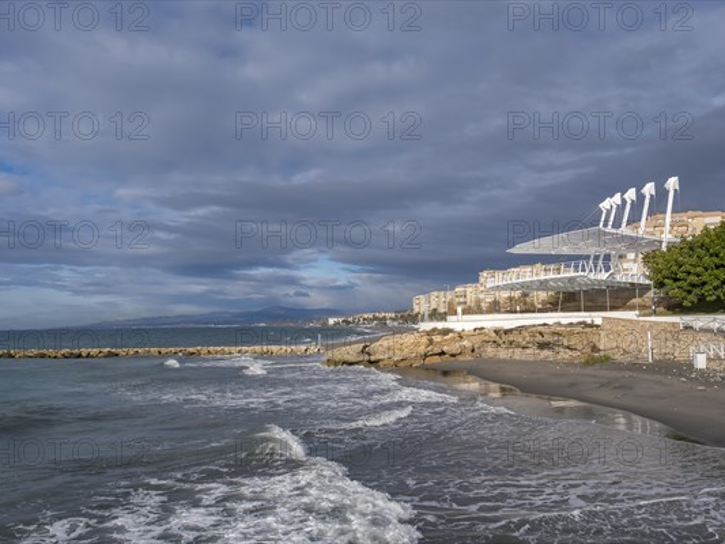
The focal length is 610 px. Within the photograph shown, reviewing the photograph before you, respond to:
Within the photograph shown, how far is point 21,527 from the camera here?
1033 centimetres

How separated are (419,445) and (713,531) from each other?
296 inches

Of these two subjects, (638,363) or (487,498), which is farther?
(638,363)

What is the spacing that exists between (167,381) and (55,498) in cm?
2578

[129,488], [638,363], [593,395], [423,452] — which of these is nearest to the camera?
[129,488]

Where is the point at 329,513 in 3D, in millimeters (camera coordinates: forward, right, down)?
(10169, -543, 4030)

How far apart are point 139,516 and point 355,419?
995cm

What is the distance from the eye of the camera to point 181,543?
918 cm

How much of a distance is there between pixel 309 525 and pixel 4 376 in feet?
142

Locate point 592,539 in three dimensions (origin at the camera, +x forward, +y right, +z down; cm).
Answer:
(849, 322, 374)

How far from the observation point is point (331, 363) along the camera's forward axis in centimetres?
4512

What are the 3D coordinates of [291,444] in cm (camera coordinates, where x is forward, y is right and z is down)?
(1543, -179, 436)

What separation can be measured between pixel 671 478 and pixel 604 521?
303cm

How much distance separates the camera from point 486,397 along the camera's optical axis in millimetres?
23576

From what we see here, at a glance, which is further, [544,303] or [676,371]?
[544,303]

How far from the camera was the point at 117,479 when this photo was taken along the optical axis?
42.9 ft

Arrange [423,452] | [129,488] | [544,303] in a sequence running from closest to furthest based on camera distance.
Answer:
[129,488], [423,452], [544,303]

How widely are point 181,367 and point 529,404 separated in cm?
3406

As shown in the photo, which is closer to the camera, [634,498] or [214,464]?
[634,498]

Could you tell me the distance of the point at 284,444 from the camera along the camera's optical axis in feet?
50.9

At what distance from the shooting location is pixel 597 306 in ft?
162

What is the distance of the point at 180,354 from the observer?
231 feet

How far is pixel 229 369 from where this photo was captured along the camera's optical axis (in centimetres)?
4529
